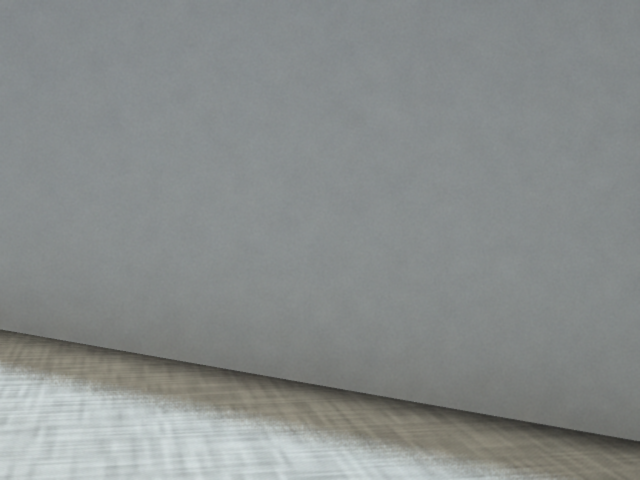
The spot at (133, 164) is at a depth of 20.4 centimeters.
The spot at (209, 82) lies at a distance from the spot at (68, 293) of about 6.5 centimeters.
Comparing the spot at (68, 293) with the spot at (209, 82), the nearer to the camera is the spot at (209, 82).
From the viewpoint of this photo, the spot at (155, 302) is 20.3 centimeters away.
